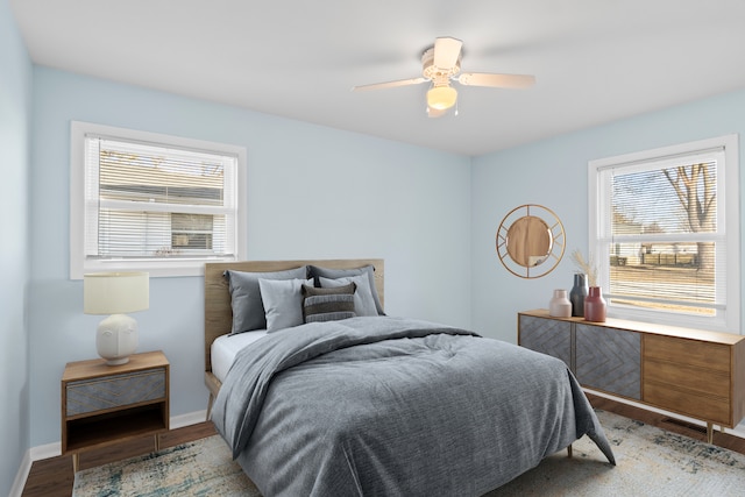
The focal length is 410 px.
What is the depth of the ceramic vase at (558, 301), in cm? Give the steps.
Edge pixels: (560, 289), (560, 318)
Physical span ≈ 26.3 cm
Span in pixels = 318 − 289 = 29 px
Depth = focal length × physical span / span in pixels = 410 × 26.3 / 29 = 371.8 cm
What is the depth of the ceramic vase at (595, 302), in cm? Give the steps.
Edge pixels: (595, 286), (595, 322)
Physical span ≈ 31.1 cm
Span in pixels = 322 − 286 = 36 px
Depth = focal length × physical span / span in pixels = 410 × 31.1 / 36 = 354.2 cm
